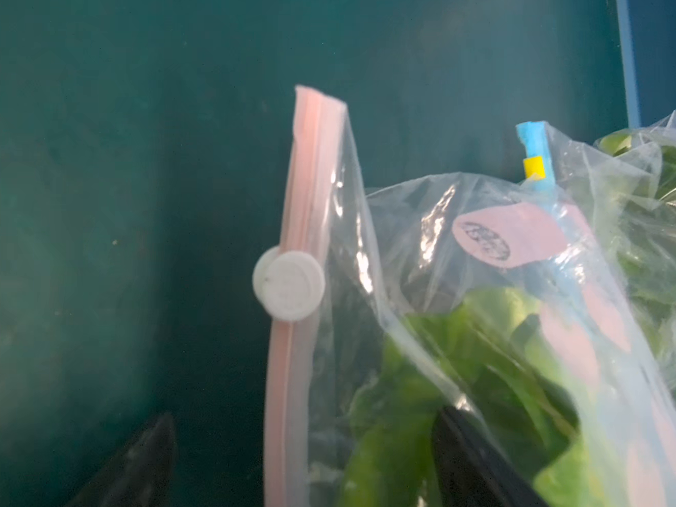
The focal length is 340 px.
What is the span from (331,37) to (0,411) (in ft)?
0.53

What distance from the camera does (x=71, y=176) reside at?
81 millimetres

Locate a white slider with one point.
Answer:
(289, 285)

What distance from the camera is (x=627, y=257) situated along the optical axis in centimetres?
28.0

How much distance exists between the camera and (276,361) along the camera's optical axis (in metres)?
0.09

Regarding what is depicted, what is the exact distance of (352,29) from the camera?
15.5 cm

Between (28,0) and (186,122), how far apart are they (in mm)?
46

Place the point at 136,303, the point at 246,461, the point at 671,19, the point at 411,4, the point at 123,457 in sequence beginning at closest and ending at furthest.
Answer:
the point at 123,457, the point at 136,303, the point at 246,461, the point at 411,4, the point at 671,19

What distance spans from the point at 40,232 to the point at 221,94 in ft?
0.22

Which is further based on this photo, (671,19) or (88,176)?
(671,19)

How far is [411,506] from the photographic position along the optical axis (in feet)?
0.31

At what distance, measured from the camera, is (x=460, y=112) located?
0.707 feet

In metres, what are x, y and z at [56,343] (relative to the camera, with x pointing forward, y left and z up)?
(0.078, 0.070, -0.021)

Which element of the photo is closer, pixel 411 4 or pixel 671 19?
pixel 411 4

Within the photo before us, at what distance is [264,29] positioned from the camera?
123 millimetres

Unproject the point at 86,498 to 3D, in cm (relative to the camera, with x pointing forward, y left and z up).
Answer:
(6.1, 4.8, -4.3)

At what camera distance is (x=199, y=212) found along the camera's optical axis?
10.4cm

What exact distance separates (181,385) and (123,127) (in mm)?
72
